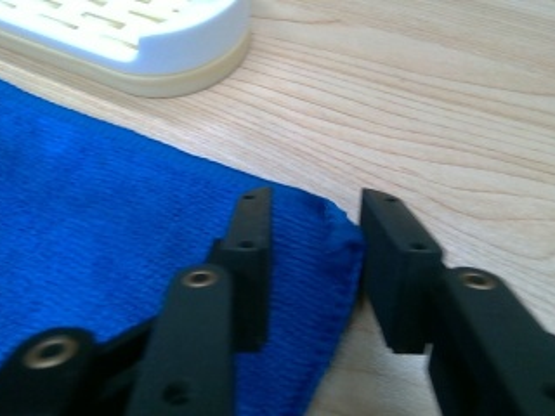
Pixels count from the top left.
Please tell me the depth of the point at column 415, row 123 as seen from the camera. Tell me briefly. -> It's roughly 136 mm from the lens.
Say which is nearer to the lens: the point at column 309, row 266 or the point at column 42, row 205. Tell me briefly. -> The point at column 309, row 266 sits closer.
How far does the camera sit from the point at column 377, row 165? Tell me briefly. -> It's 128 mm away.
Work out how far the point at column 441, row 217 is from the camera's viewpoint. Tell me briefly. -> Roughly 118 mm from the viewpoint.
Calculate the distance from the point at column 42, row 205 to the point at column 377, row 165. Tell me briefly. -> The distance is about 112 mm.
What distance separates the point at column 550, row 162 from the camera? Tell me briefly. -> 126 mm or so.
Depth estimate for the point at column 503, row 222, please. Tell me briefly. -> It's about 116 mm away.
